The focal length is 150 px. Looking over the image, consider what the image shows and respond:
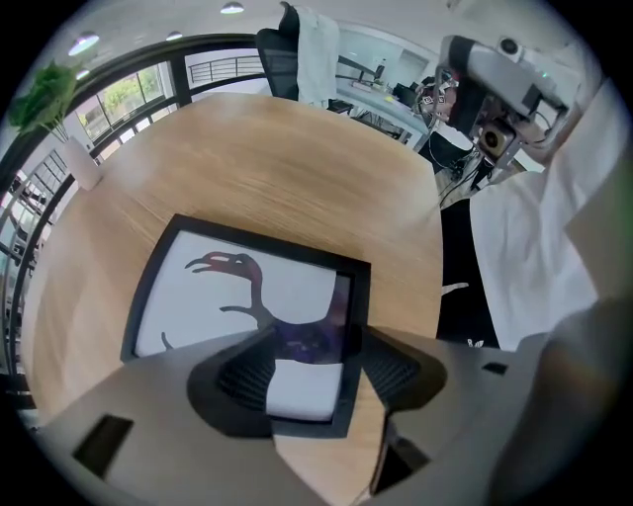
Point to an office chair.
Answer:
(281,67)

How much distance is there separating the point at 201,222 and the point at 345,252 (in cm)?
15.3

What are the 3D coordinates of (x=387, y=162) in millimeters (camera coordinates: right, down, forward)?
(143, -187, 259)

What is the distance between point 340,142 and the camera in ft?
0.834

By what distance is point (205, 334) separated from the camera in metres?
0.105

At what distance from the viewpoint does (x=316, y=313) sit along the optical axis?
0.108 meters

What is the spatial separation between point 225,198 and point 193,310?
4.90 inches

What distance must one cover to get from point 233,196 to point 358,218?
0.495 ft

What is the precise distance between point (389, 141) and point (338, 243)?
1.231 feet

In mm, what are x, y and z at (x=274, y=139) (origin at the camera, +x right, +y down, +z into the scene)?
(-74, -201, 218)

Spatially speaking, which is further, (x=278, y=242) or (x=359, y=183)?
(x=359, y=183)

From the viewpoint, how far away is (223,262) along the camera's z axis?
0.110 metres

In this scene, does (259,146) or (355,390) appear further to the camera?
(259,146)

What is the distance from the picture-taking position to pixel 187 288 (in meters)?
0.105

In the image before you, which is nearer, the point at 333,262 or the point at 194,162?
the point at 333,262

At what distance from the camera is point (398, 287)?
0.148m

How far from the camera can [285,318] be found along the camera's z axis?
0.343ft

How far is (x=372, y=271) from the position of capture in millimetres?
150
